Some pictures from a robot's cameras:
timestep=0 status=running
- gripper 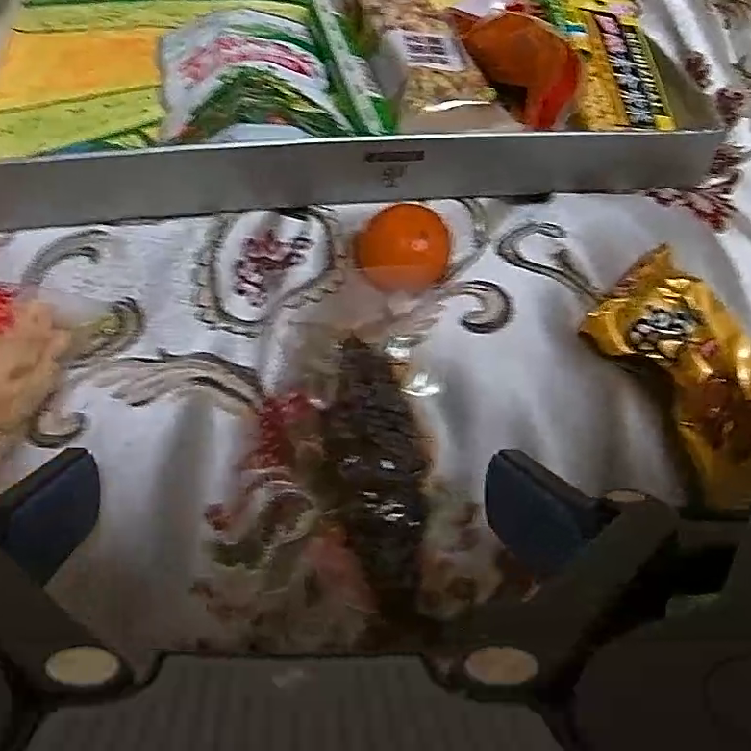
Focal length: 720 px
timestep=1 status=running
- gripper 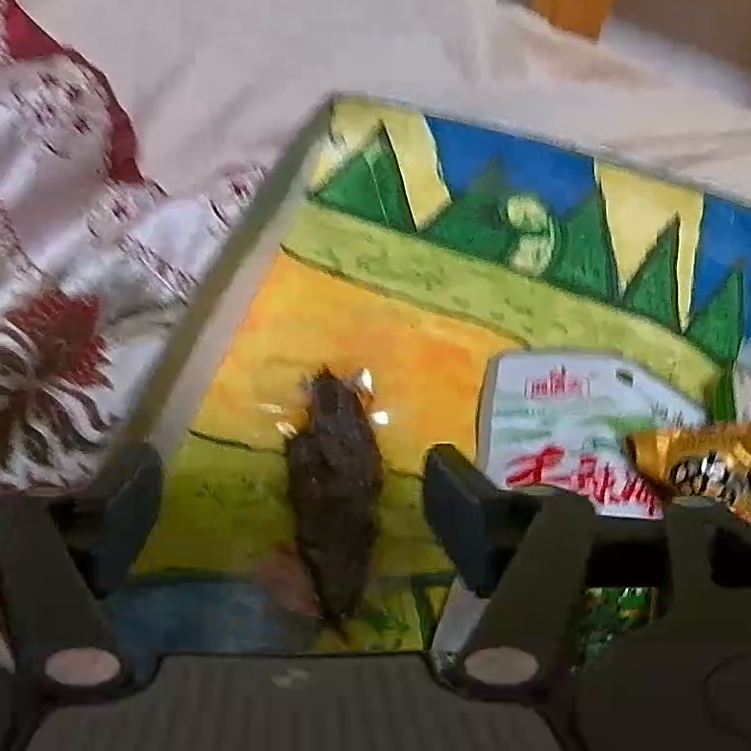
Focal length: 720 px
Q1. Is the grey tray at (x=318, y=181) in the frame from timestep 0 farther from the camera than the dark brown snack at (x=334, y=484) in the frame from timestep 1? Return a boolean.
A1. True

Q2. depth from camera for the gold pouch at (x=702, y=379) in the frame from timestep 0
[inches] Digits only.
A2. 7.9

